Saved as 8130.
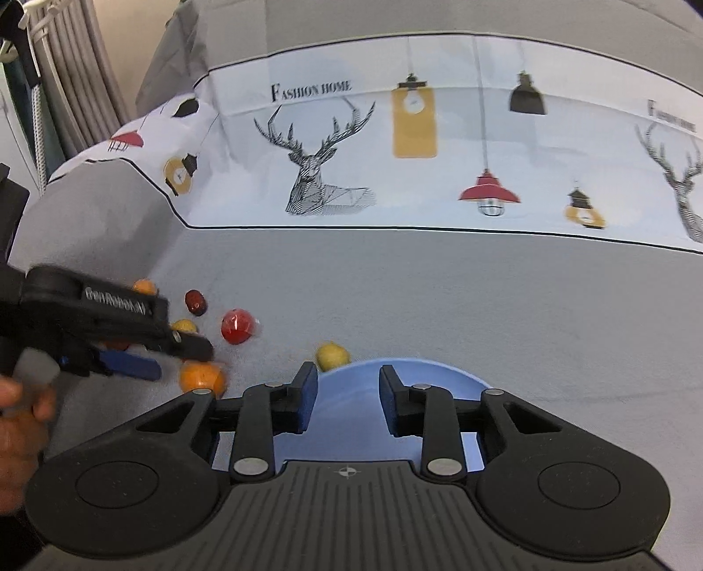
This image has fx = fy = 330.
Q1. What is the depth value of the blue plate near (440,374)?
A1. 22.3 centimeters

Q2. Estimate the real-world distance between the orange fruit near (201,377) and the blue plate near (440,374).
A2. 18.4 centimeters

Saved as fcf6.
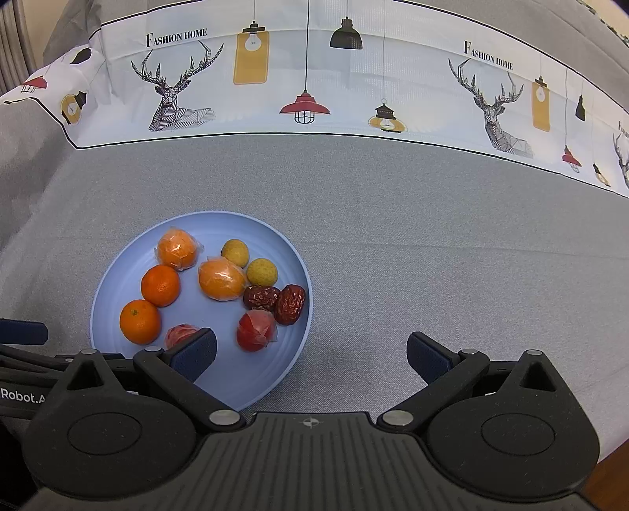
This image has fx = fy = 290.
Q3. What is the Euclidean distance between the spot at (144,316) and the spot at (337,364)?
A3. 15.9 centimeters

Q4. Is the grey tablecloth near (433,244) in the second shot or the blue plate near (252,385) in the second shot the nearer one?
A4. the blue plate

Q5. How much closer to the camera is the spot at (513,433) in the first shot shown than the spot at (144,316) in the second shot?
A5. 14.1 centimeters

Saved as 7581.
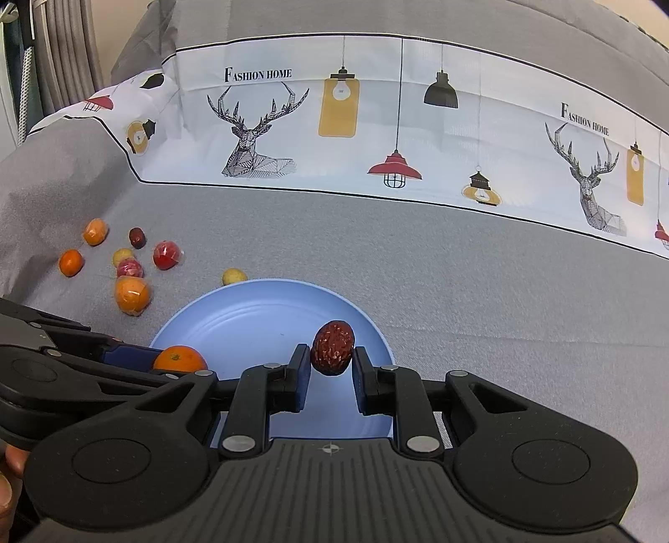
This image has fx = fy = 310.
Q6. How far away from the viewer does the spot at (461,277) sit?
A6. 31.3 centimeters

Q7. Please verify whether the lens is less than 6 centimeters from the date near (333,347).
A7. no

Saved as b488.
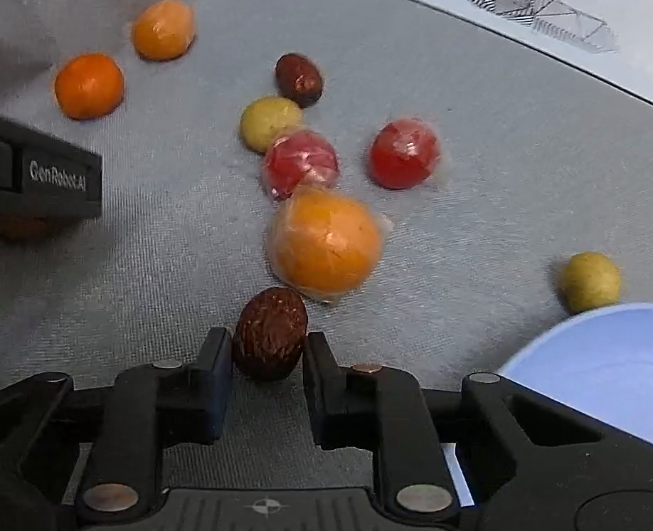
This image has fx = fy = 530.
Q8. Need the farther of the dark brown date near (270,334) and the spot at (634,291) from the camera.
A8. the spot at (634,291)

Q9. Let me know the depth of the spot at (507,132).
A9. 27.0 centimeters

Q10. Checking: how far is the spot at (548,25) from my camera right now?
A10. 34.2 centimeters

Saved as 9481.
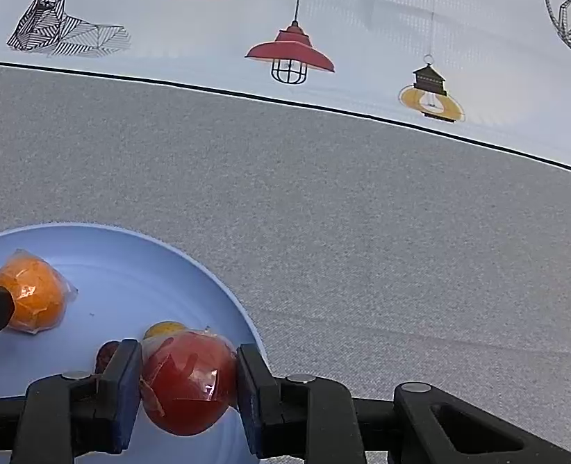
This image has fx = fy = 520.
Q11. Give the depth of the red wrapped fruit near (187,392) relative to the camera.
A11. 12.6 centimeters

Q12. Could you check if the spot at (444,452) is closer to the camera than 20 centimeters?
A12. yes

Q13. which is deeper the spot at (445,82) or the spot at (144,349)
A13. the spot at (445,82)

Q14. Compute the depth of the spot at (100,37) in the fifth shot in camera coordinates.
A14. 44.7 centimeters

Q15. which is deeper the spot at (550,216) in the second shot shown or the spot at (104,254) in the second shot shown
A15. the spot at (550,216) in the second shot shown

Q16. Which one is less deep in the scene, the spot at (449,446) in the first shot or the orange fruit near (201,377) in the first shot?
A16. the spot at (449,446) in the first shot

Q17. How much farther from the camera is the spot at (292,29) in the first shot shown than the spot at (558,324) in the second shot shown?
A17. 14.2 centimeters

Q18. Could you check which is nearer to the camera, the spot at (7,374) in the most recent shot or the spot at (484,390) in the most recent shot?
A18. the spot at (7,374) in the most recent shot

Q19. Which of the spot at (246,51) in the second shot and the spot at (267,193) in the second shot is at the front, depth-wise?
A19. the spot at (267,193) in the second shot

